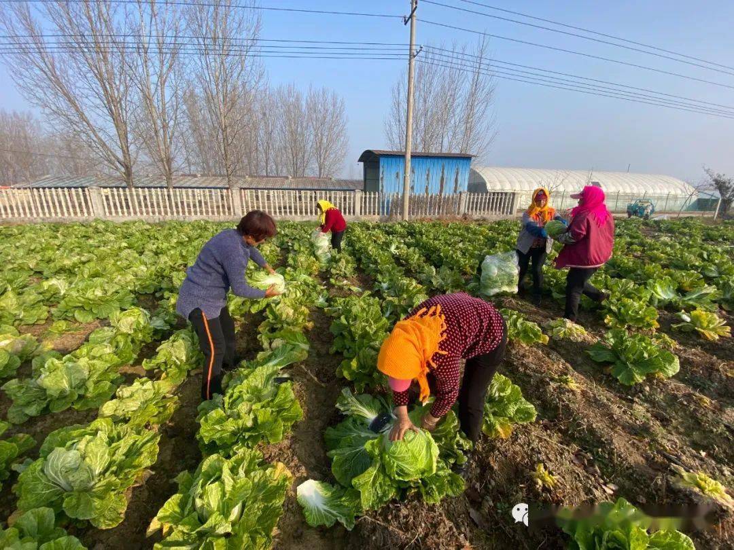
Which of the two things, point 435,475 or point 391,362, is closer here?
point 391,362

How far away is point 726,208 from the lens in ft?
94.9

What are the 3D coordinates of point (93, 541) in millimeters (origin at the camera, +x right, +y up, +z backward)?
(-1849, -1803, -2197)

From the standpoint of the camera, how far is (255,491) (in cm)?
214

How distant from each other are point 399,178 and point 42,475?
18.4 meters

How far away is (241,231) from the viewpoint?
3.11 metres

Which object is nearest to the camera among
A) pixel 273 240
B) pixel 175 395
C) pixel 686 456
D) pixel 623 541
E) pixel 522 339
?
pixel 623 541

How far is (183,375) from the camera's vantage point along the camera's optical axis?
11.9 ft

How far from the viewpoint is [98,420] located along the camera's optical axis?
8.32 ft

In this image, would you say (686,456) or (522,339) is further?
(522,339)

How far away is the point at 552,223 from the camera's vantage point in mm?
5227

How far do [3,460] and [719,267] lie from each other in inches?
488

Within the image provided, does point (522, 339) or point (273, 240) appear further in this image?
point (273, 240)

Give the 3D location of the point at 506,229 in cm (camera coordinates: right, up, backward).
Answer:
(573, 185, -1334)

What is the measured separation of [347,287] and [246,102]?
1995cm

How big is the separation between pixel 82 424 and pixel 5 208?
20.1 meters

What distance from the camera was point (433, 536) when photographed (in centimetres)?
211

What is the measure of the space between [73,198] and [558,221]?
21.9 meters

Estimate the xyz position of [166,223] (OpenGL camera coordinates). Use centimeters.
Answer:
(-972, 248, -1573)

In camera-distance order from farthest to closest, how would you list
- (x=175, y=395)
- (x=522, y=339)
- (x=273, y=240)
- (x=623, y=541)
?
(x=273, y=240) > (x=522, y=339) > (x=175, y=395) > (x=623, y=541)

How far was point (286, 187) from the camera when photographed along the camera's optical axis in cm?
2748

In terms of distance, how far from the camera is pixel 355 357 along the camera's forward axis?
3539 millimetres

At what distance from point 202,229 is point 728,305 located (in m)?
14.9
